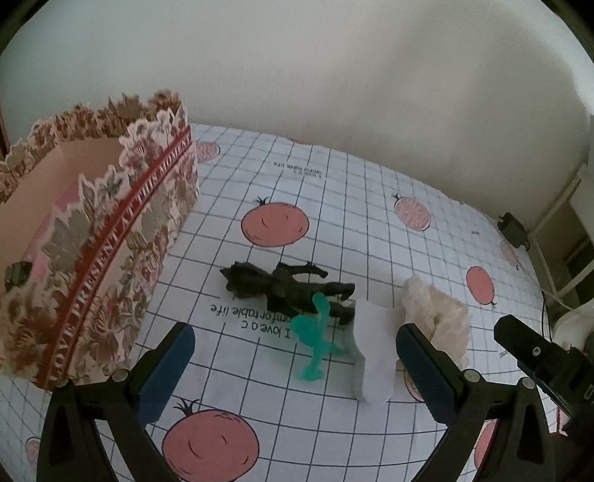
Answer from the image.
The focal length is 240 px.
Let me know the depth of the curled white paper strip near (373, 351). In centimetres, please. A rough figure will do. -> 16 centimetres
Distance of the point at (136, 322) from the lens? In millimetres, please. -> 146 millimetres
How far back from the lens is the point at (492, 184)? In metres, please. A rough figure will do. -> 0.39 metres
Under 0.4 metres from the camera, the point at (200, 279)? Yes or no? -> Yes
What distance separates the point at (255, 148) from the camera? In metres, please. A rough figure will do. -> 0.34 metres
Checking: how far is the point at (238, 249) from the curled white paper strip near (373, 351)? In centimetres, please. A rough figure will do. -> 15 centimetres
